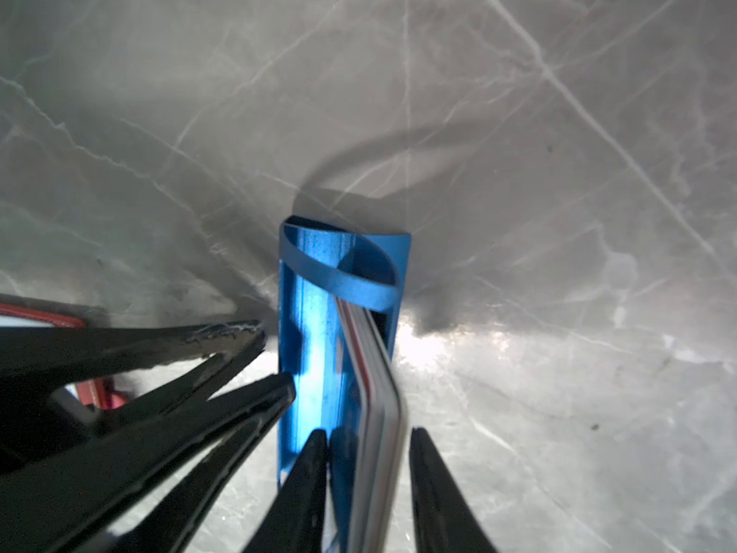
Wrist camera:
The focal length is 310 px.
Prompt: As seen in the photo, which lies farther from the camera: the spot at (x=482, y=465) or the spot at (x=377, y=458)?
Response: the spot at (x=482, y=465)

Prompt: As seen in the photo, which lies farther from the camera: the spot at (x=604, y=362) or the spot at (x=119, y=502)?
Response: the spot at (x=604, y=362)

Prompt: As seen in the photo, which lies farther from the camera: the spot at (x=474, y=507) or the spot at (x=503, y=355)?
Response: the spot at (x=474, y=507)

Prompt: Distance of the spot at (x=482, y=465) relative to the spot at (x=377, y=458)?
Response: ~0.094 m

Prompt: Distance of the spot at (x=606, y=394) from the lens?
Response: ~0.123 m

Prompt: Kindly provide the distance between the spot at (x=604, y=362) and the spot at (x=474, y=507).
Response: ~0.088 m

